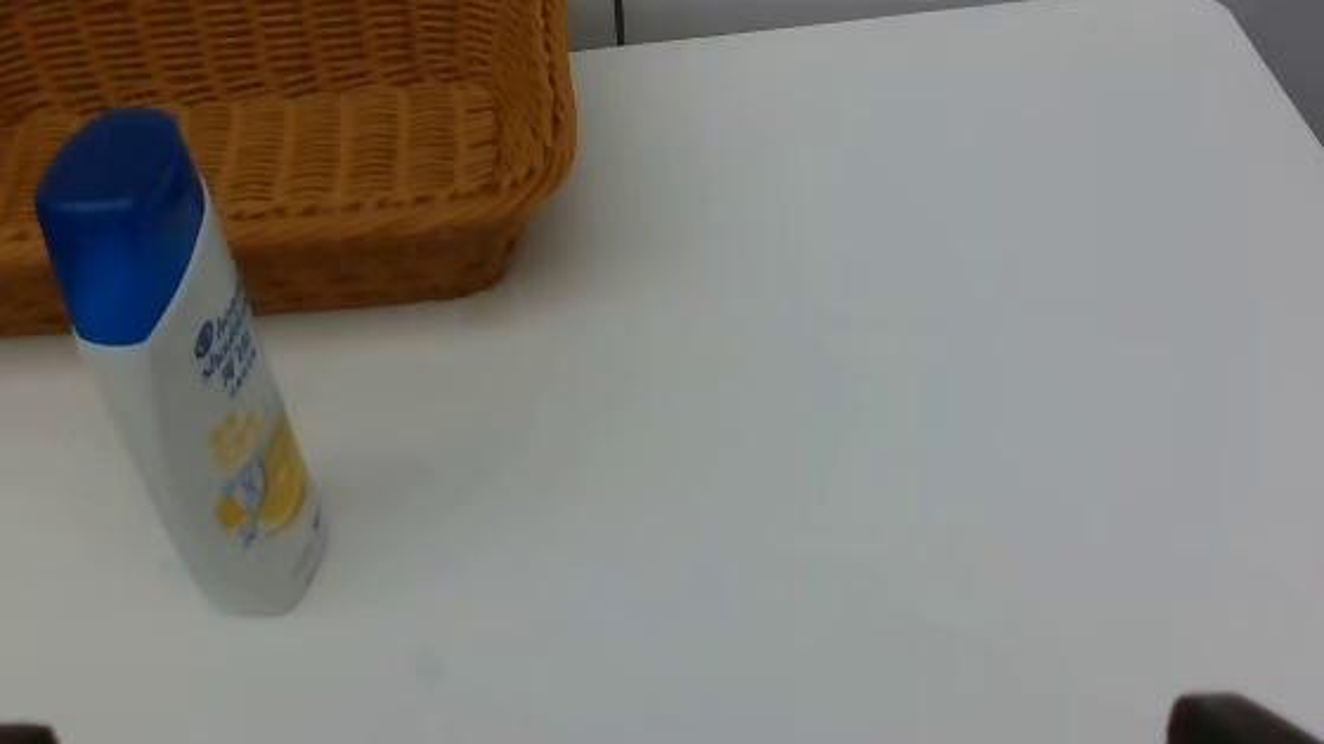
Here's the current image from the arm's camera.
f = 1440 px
**How wide must the gripper open to fit around the tube at (x=190, y=390) (centimetres)? Round it. Don't use digits.**
five centimetres

**If you measured straight from the orange basket at (x=213, y=107) to the tube at (x=190, y=390) with a ruler, what would you get (centimetres)? Round it. Don't use digits.**
thirty-three centimetres

**Ranking the orange basket at (x=213, y=107) and the tube at (x=190, y=390) by distance from the camera, which comes out farther?**
the orange basket

